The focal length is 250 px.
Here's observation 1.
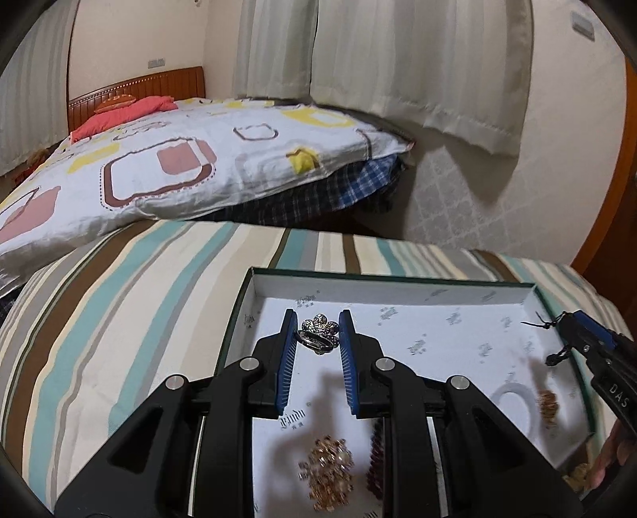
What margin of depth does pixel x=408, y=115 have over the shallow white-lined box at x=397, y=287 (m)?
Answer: 0.449 metres.
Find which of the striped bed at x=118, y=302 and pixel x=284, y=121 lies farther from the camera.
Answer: Pixel x=284, y=121.
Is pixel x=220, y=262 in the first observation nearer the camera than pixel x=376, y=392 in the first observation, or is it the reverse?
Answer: Pixel x=376, y=392 in the first observation.
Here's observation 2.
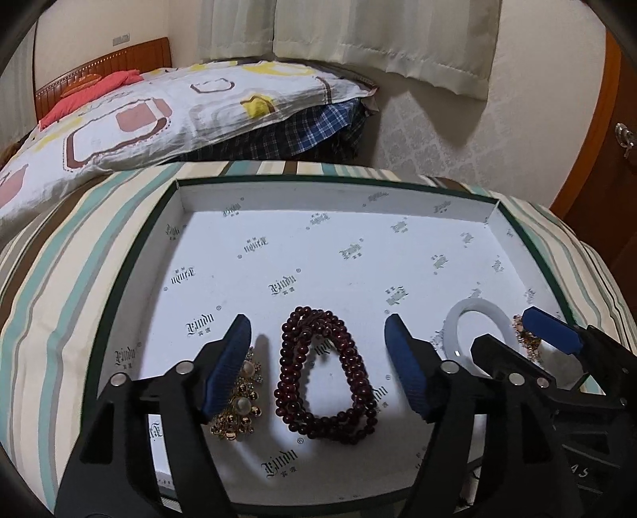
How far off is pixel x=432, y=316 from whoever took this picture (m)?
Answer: 0.154 metres.
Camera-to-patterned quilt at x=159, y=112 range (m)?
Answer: 0.390 metres.
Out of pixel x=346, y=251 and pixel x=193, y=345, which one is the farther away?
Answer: Pixel x=346, y=251.
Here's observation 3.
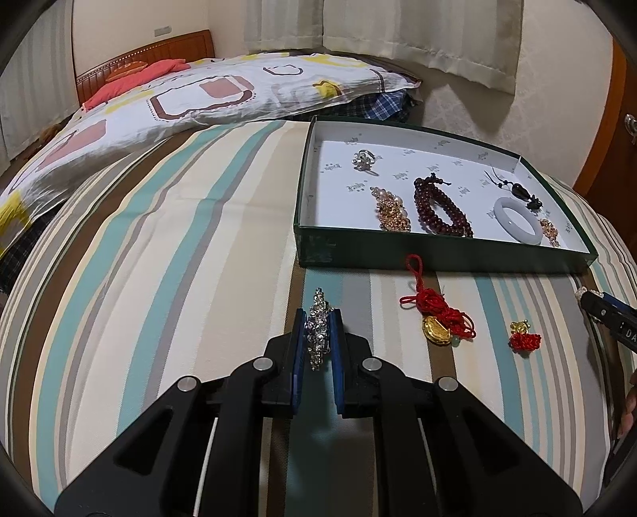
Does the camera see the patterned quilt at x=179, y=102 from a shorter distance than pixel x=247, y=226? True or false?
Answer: False.
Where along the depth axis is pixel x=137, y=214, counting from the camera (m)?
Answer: 0.195 metres.
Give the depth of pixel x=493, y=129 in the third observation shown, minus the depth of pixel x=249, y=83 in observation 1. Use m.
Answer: -0.453 metres.
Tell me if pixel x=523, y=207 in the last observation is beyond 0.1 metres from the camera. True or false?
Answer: True.
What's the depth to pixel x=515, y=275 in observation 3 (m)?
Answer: 0.160 metres.
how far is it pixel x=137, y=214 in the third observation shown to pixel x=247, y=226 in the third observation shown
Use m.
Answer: 0.129 metres.
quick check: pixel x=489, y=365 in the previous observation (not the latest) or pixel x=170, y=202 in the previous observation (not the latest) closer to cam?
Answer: Pixel x=489, y=365 in the previous observation (not the latest).
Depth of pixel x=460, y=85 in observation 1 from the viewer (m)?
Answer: 0.501 metres.
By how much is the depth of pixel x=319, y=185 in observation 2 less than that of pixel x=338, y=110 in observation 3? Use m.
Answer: 0.450 metres.
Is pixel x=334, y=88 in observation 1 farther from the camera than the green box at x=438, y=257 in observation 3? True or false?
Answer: True.
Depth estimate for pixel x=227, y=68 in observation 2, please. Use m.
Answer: 0.654 metres.
